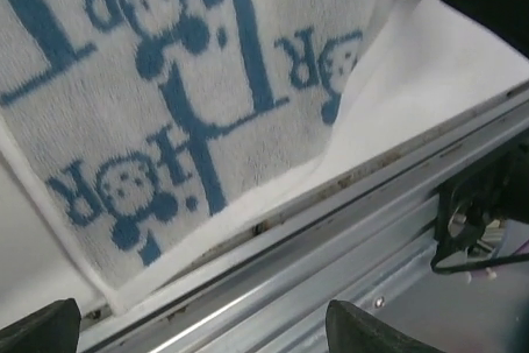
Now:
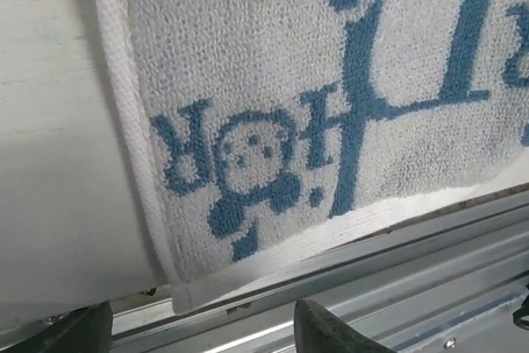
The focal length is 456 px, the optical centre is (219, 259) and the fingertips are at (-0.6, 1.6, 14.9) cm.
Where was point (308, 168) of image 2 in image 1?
[175, 185]
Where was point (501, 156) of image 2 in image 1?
[316, 136]
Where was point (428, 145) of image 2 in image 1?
[263, 144]
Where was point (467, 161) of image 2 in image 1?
[295, 146]
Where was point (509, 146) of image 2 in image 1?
[317, 127]
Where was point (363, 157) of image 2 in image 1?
[217, 166]
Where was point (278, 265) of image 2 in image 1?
[185, 261]
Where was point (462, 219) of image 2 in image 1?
[350, 195]
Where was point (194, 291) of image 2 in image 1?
[123, 296]
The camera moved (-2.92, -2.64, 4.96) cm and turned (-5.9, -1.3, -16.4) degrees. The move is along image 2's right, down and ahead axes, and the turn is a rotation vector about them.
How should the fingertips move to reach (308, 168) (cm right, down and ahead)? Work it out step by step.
Match in image 1: (175, 185)
Lens distortion: small
Without the rotation = (175, 185) rotated by (5.9, 1.3, 16.4) degrees = (214, 128)
Disparity in x = 214 - 308 = -94 px
Pixels from centre = 214 - 219 = -5 px
Depth = (focal length × move right - pixels from centre × move ahead) / disparity = (456 × (-2.92) - (-5) × 4.96) / (-94) = (-1331.52 - (-24.8)) / (-94) = -1306.72 / (-94) = 13.9 cm
Right of the camera = (x - centre x) × depth / focal length = (308 - 219) × 13.9 / 456 = 2.7 cm
Down from the camera = (y - centre y) × depth / focal length = (168 - 259) × 13.9 / 456 = -2.8 cm
From the fingertips = (right, down, depth) - fingertips = (2.7, -2.8, 13.9) - (-0.6, 1.6, 14.9) = (3.3, -4.4, -1.0) cm
Between the fingers? no
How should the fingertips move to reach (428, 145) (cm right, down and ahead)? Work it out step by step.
Match in image 1: (263, 144)
Lens distortion: small
Without the rotation = (263, 144) rotated by (5.9, 1.3, 16.4) degrees = (313, 112)
Disparity in x = 313 - 428 = -115 px
Pixels from centre = 313 - 219 = 94 px
Depth = (focal length × move right - pixels from centre × move ahead) / disparity = (456 × (-2.92) - 94 × 4.96) / (-115) = (-1331.52 - 466.24) / (-115) = -1797.76 / (-115) = 15.6 cm
Right of the camera = (x - centre x) × depth / focal length = (428 - 219) × 15.6 / 456 = 7.2 cm
Down from the camera = (y - centre y) × depth / focal length = (145 - 259) × 15.6 / 456 = -3.9 cm
From the fingertips = (right, down, depth) - fingertips = (7.2, -3.9, 15.6) - (-0.6, 1.6, 14.9) = (7.8, -5.5, 0.7) cm
Between the fingers? no
